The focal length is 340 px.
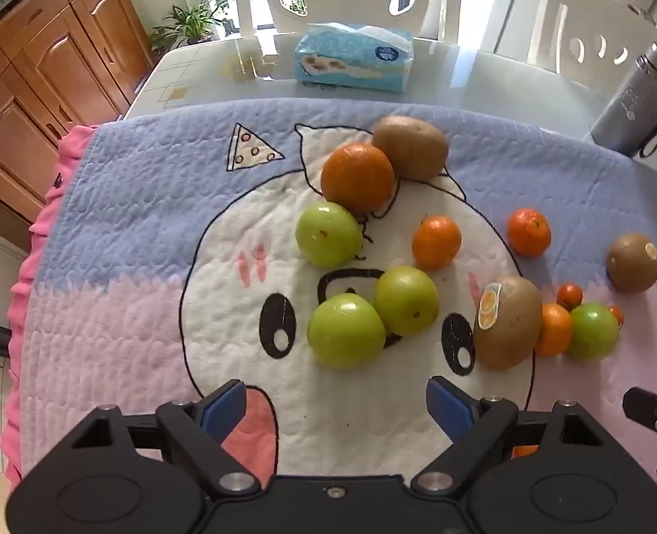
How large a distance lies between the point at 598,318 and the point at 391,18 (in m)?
0.532

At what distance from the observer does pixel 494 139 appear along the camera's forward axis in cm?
30.0

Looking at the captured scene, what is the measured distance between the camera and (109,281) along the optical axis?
260 mm

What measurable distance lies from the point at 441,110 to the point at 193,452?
0.354 metres

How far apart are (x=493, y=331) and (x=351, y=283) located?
10.9 cm

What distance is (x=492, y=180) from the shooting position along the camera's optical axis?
0.943 ft

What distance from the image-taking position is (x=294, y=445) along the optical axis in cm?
21.1

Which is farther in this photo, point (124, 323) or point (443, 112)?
point (443, 112)

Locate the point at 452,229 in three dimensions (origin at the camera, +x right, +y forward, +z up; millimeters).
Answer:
(89, 234, 28)

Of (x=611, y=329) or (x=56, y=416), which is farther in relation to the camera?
(x=56, y=416)

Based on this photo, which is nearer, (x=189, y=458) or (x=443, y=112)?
(x=189, y=458)

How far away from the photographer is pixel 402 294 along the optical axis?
0.212 m

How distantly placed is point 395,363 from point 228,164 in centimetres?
22.8

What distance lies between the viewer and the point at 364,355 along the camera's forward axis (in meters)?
0.209

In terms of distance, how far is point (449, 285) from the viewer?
251 millimetres

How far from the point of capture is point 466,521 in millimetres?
43

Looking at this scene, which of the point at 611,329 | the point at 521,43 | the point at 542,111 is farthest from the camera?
the point at 521,43

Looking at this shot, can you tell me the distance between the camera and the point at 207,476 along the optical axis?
0.186 feet

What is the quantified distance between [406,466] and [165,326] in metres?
0.211

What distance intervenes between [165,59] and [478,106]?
18.94 inches

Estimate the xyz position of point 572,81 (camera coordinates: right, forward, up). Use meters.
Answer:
(0.406, 0.399, 0.330)

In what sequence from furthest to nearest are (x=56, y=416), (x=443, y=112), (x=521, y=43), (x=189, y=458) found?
(x=521, y=43), (x=443, y=112), (x=56, y=416), (x=189, y=458)

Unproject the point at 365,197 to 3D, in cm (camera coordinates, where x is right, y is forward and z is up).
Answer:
(2.7, 24.8, 5.2)
